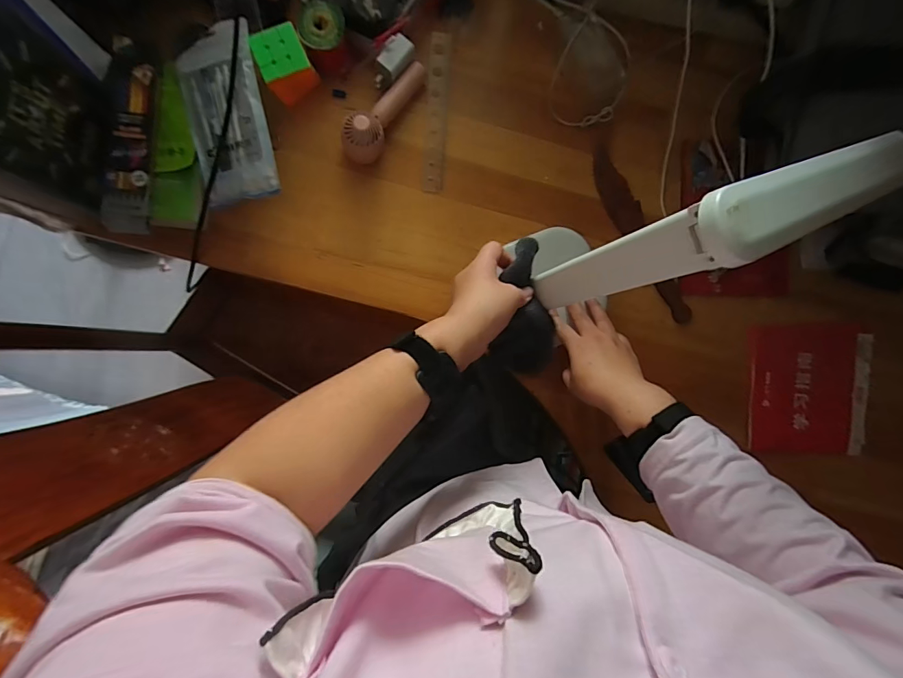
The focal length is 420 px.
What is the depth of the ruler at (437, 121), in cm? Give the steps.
Edge pixels: (441, 30), (432, 192)
Actual size ≈ 21.6 cm
Size in pixels = √((441 - 432)² + (192 - 30)²) = 162 px
Distance from the camera = focal length · actual size / size in pixels = 420 · 21.6 / 162 = 56.0 cm
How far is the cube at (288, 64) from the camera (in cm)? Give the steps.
Edge pixels: (263, 29), (298, 102)
Actual size ≈ 9.9 cm
Size in pixels = √((298 - 263)² + (102 - 29)²) = 81 px
Distance from the camera = focal length · actual size / size in pixels = 420 · 9.9 / 81 = 51.3 cm
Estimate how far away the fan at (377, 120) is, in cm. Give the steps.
Edge pixels: (417, 61), (354, 164)
Actual size ≈ 15.3 cm
Size in pixels = √((417 - 354)² + (164 - 61)²) = 121 px
Distance from the camera = focal length · actual size / size in pixels = 420 · 15.3 / 121 = 53.1 cm
